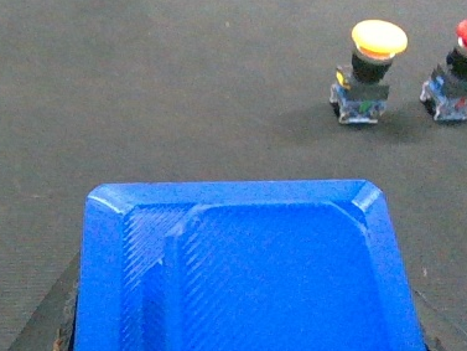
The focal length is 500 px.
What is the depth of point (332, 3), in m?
0.575
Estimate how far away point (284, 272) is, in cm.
6.7
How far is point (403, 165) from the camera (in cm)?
38.0
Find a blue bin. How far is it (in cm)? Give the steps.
Location: (247, 306)
Opposite edges: (78, 307), (413, 307)
Apparent size = 413 - 78 = 335 px
Real size ≈ 4.6 cm
Depth = focal length * real size / apparent size = 500 * 4.6 / 335 = 6.9 cm
